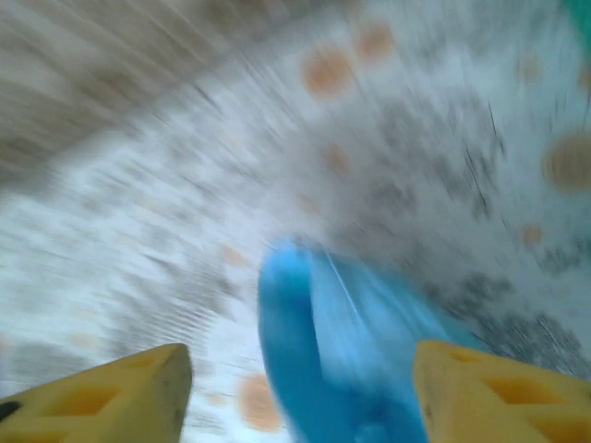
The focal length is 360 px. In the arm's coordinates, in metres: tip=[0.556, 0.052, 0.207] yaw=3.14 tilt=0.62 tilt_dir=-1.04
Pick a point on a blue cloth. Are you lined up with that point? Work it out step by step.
Blue cloth: pixel (343, 323)
Where the gripper would land if lowered straight down: (378, 294)
Error right in the picture ≈ -0.022 m
Error up in the picture ≈ -0.018 m
Picture right, in the arm's axes = (cos(yaw), sin(yaw)) = (cos(3.14), sin(3.14)) = (-1.000, 0.002)
Picture up, in the arm's axes = (-sin(yaw), cos(yaw)) = (-0.002, -1.000)
Move = error right × picture right + error up × picture up = -0.022 × (-1.000, 0.002) + (-0.018) × (-0.002, -1.000) = (0.022, 0.018) m
Target = tip + move = (0.556, 0.052) + (0.022, 0.018) = (0.578, 0.070) m
Distance to move = √(0.022² + 0.018²) = 0.028 m
Lined up (within 0.02 m)? 0.028 ≥ 0.02, so no
